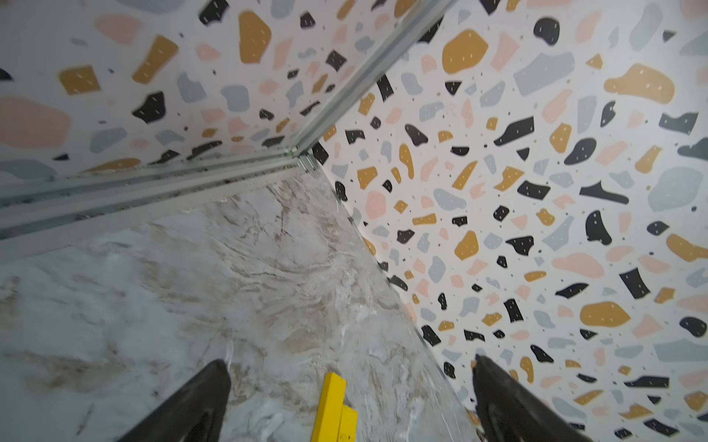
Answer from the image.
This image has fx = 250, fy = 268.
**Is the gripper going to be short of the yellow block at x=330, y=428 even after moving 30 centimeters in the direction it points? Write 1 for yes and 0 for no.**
0

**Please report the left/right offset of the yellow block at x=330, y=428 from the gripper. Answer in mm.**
left 24

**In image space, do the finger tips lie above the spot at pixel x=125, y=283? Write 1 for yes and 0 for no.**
0

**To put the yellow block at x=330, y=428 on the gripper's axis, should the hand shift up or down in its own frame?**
down

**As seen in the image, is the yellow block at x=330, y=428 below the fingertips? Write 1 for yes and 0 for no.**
1

